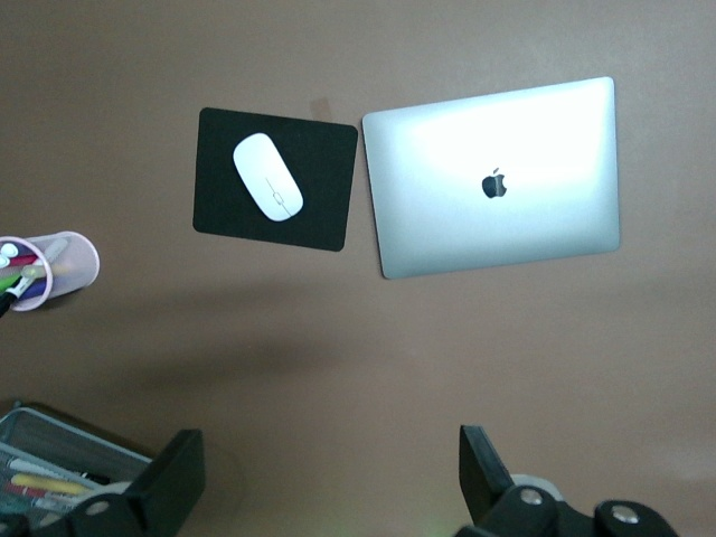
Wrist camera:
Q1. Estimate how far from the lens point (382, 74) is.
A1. About 531 mm

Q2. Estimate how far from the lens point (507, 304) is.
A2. About 574 mm

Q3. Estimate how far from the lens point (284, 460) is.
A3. About 641 mm

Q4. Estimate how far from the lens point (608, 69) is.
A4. About 512 mm

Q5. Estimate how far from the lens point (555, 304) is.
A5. About 570 mm

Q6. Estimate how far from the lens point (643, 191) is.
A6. About 535 mm

